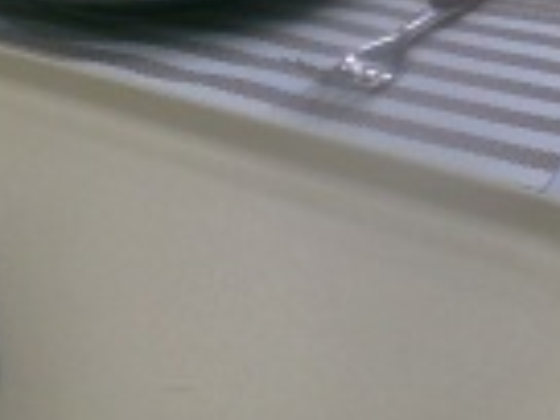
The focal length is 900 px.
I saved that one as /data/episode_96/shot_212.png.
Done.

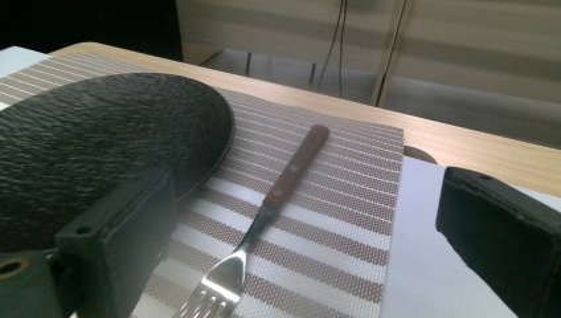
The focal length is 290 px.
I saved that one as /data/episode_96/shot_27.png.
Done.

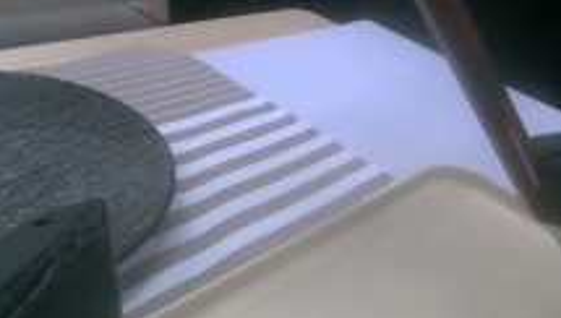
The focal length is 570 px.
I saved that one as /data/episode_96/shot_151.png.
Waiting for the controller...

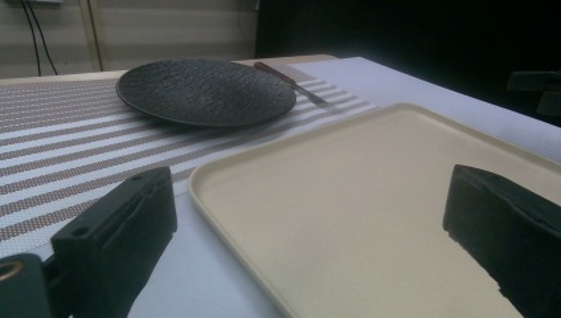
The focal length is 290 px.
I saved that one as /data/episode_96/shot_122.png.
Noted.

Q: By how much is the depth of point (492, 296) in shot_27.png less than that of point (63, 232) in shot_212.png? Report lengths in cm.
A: 9.1
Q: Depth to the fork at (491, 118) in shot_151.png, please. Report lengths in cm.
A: 18.1
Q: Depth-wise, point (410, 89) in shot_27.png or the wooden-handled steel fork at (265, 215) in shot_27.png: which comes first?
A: wooden-handled steel fork at (265, 215) in shot_27.png
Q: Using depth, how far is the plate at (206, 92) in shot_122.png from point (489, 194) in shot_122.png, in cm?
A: 34.9
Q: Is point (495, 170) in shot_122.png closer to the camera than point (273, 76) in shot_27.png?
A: Yes.
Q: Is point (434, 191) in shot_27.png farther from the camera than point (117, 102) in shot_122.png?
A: No.
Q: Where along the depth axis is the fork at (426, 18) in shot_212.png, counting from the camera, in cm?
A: 35.9
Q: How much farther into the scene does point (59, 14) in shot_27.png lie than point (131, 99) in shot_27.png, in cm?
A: 44.7
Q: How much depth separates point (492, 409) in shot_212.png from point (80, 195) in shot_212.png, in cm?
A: 8.0
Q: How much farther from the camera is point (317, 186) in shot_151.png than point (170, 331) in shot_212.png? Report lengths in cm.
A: 15.3
